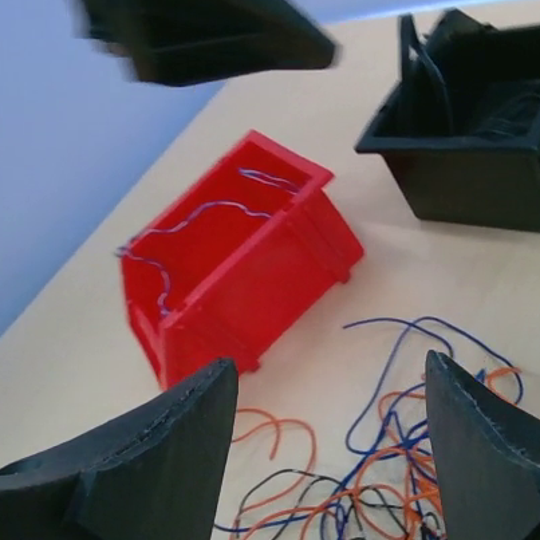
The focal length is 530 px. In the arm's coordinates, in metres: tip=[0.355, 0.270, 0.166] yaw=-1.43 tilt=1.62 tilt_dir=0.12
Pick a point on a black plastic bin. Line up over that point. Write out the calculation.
Black plastic bin: at (513, 101)
Spot straight below the gripper: (480, 530)
Error right in the image ≈ 0.086 m
Error up in the image ≈ 0.300 m
Image right, in the arm's axes = (cos(yaw), sin(yaw)) = (cos(-1.43), sin(-1.43)) = (0.140, -0.990)
Image up, in the arm's axes = (-sin(yaw), cos(yaw)) = (0.990, 0.140)
Move = error right * image right + error up * image up = 0.086 * (0.140, -0.990) + 0.300 * (0.990, 0.140) = (0.309, -0.043) m
New position = tip + move = (0.355, 0.270) + (0.309, -0.043) = (0.664, 0.227) m
Length of the move = sqrt(0.309^2 + (-0.043)^2) = 0.312 m
Already lined up (within 0.02 m)? 0.312 >= 0.02, so no
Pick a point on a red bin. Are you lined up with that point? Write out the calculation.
Red bin: at (225, 270)
Spot straight below the gripper: (480, 530)
Error right in the image ≈ -0.107 m
Error up in the image ≈ 0.143 m
Image right, in the arm's axes = (cos(yaw), sin(yaw)) = (cos(-1.43), sin(-1.43)) = (0.140, -0.990)
Image up, in the arm's axes = (-sin(yaw), cos(yaw)) = (0.990, 0.140)
Move = error right * image right + error up * image up = -0.107 * (0.140, -0.990) + 0.143 * (0.990, 0.140) = (0.127, 0.126) m
New position = tip + move = (0.355, 0.270) + (0.127, 0.126) = (0.482, 0.396) m
Length of the move = sqrt(0.127^2 + 0.126^2) = 0.179 m
Lined up (within 0.02 m)? 0.179 >= 0.02, so no
